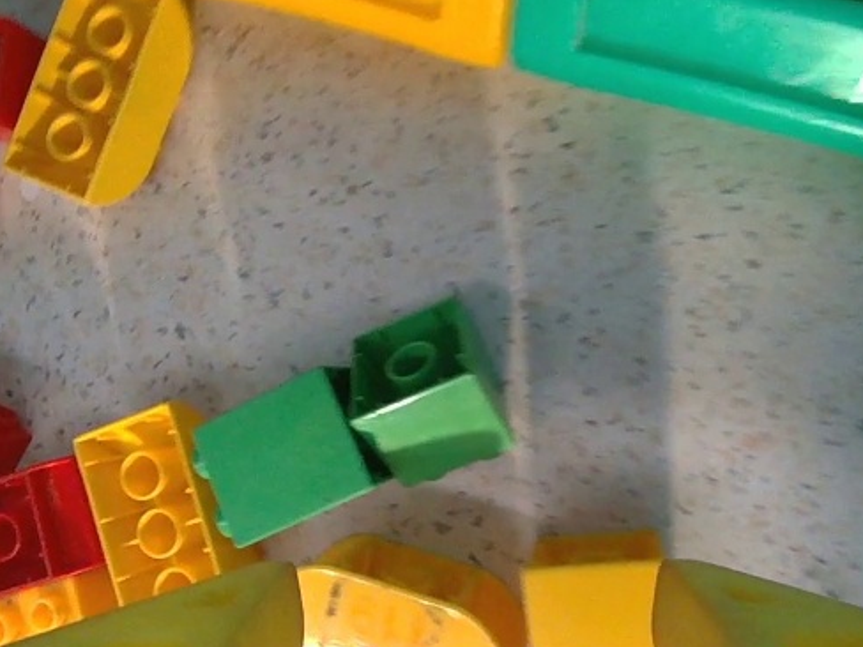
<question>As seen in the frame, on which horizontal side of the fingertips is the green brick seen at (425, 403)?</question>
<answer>Left</answer>
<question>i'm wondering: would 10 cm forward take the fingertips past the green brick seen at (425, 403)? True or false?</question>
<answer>True</answer>
